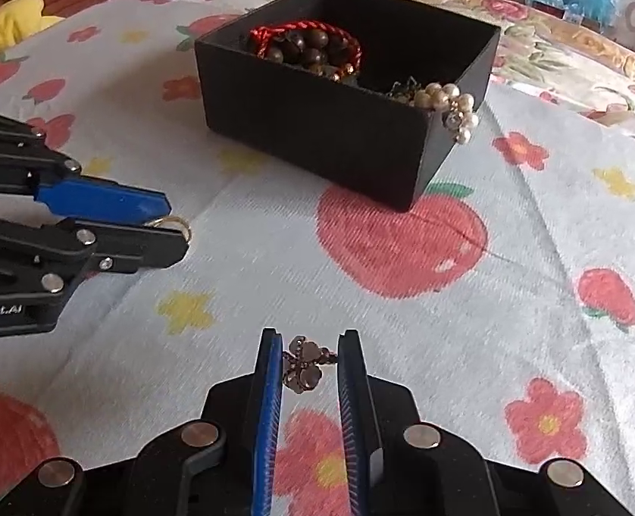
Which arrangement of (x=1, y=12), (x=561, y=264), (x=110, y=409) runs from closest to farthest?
1. (x=110, y=409)
2. (x=561, y=264)
3. (x=1, y=12)

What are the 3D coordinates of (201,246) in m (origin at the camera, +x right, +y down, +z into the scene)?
(-0.051, -0.005, 0.200)

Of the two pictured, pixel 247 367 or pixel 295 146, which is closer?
pixel 247 367

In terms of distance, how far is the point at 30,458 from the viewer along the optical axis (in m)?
0.134

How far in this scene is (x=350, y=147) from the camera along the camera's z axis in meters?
0.206

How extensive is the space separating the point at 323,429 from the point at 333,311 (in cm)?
4.9

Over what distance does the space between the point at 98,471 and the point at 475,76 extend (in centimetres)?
23.1

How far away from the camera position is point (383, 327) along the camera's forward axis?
0.177 meters

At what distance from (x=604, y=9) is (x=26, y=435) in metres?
2.086

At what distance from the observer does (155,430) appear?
0.147 m

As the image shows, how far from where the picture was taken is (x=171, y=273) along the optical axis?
190mm

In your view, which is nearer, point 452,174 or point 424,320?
point 424,320

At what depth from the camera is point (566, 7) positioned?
4.782 feet

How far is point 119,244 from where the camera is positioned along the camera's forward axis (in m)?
0.160

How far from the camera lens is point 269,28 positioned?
0.248 m

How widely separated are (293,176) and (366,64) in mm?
116

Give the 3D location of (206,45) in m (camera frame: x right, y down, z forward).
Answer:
(-0.055, -0.104, 0.210)
